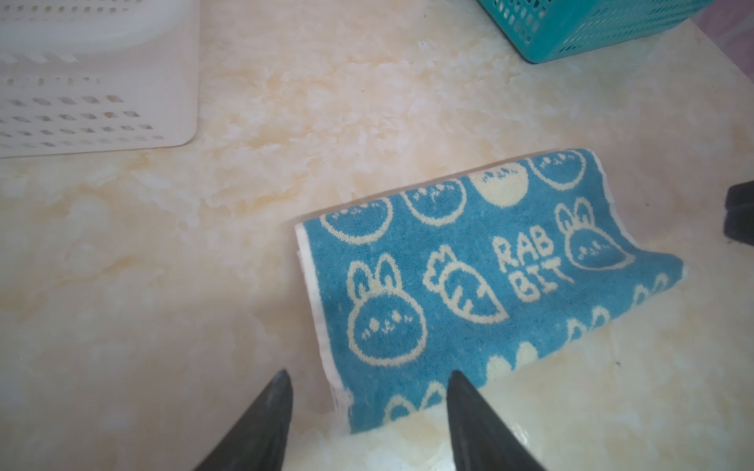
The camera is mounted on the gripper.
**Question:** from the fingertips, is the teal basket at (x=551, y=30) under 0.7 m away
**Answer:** yes

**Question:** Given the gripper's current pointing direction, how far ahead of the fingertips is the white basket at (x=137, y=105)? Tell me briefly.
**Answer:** It's 0.105 m.

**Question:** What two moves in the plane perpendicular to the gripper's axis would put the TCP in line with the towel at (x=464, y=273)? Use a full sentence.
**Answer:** Move the gripper 0.071 m to the right and 0.021 m down.

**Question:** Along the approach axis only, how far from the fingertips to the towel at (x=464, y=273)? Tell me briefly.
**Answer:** Around 0.095 m forward.

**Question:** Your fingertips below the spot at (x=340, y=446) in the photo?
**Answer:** No.

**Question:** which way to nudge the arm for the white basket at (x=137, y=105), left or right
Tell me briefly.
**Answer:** Left!

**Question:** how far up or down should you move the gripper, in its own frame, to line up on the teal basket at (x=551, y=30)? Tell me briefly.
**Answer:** You'd move 0.141 m up.

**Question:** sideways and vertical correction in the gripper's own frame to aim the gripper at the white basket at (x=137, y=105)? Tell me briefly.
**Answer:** It's 0.129 m to the left and 0.082 m up.

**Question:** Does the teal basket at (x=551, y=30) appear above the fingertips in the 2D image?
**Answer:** Yes.

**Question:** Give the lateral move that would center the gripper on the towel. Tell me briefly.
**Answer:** About 0.071 m to the right, I think.

